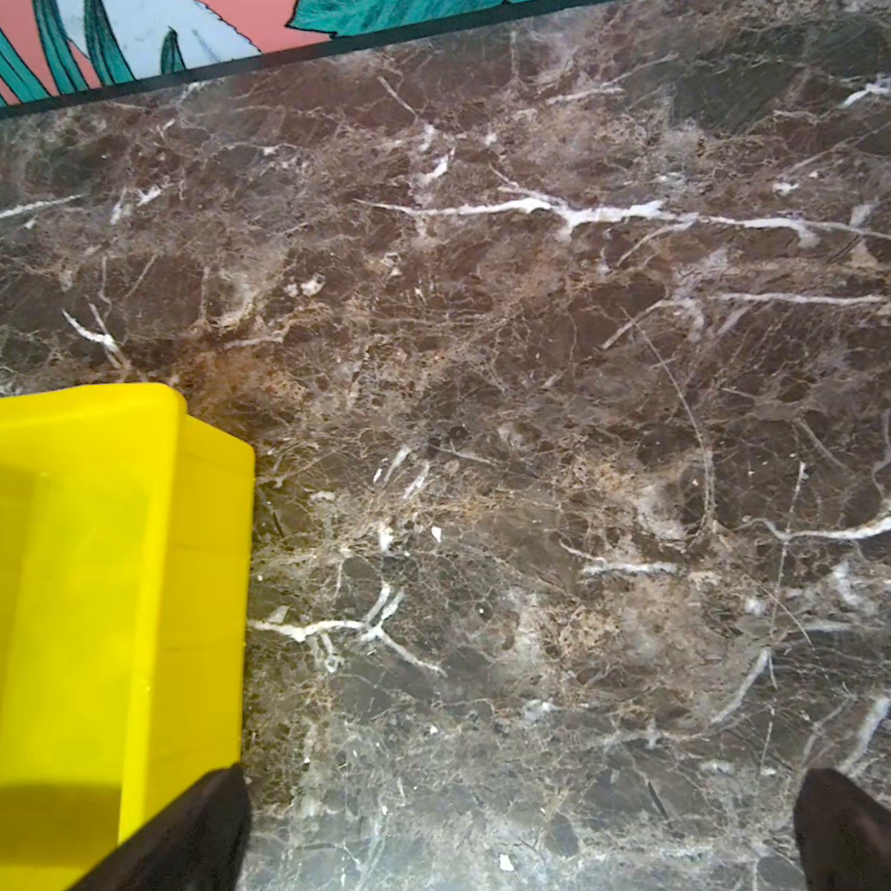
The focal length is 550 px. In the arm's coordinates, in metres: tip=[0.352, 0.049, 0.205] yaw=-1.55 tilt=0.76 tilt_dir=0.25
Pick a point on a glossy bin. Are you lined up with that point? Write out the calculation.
Glossy bin: pixel (42, 681)
Spot straight below the gripper: (590, 693)
Error right in the image ≈ -0.314 m
Error up in the image ≈ 0.005 m
Image right, in the arm's axes = (cos(yaw), sin(yaw)) = (cos(-1.55), sin(-1.55)) = (0.021, -1.000)
Image up, in the arm's axes = (-sin(yaw), cos(yaw)) = (1.000, 0.021)
Move = error right × image right + error up × image up = -0.314 × (0.021, -1.000) + 0.005 × (1.000, 0.021) = (-0.002, 0.314) m
Target = tip + move = (0.352, 0.049) + (-0.002, 0.314) = (0.350, 0.363) m
Distance to move = √((-0.002)² + 0.314²) = 0.314 m
Lined up (within 0.02 m)? 0.314 ≥ 0.02, so no
